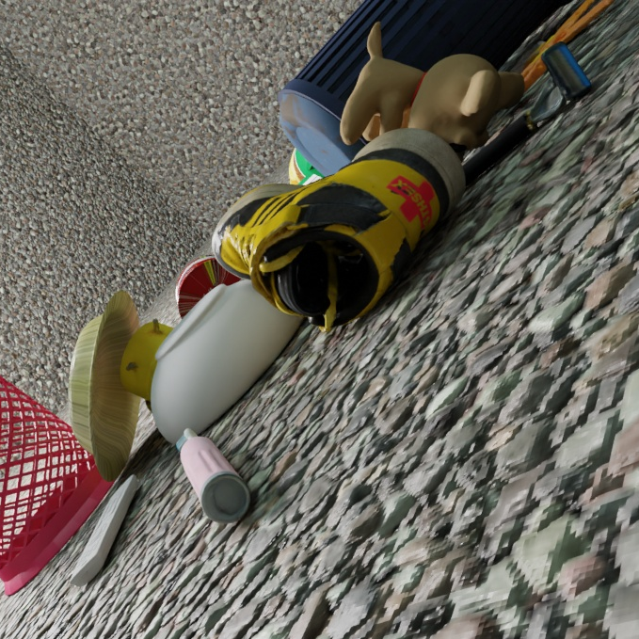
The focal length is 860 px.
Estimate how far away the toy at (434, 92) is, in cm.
61.8
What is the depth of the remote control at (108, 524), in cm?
67.3
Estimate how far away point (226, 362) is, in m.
0.710
